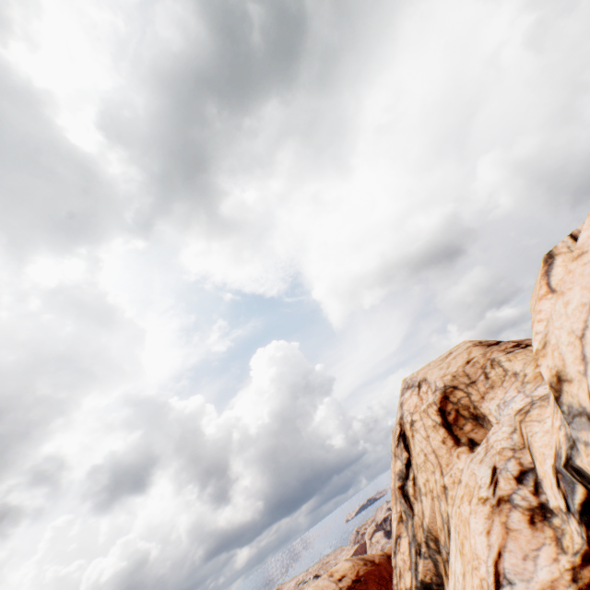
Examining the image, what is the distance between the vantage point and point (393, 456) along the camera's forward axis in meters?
16.2

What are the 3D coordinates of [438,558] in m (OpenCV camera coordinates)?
(5.89, 10.82, 12.12)

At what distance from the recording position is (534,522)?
7.23m

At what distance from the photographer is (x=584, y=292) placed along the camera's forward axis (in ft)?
17.2

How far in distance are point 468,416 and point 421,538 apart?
594 cm

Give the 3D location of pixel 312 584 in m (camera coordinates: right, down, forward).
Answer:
(1.12, 18.98, 19.31)

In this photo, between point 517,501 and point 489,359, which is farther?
point 489,359

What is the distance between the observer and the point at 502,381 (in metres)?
10.9

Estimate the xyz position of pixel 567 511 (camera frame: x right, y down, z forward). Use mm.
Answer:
(6093, 4835, 6598)

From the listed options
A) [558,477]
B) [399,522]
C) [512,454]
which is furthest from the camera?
[399,522]

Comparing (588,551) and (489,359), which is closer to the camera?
(588,551)

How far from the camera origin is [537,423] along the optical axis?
8234 mm

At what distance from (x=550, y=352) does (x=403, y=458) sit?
11583 mm

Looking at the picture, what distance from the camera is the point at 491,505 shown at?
8.26 meters

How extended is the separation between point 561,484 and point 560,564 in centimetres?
153

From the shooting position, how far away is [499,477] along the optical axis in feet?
28.2

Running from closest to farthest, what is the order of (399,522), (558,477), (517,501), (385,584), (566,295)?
(566,295) → (558,477) → (517,501) → (399,522) → (385,584)

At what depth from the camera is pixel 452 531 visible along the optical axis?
10.8 m

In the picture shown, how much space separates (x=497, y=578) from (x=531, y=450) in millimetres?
3230

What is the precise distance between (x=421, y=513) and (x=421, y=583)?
2486 millimetres

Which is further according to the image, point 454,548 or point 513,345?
point 513,345

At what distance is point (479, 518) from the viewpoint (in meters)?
8.42

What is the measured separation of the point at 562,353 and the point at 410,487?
11.8 m
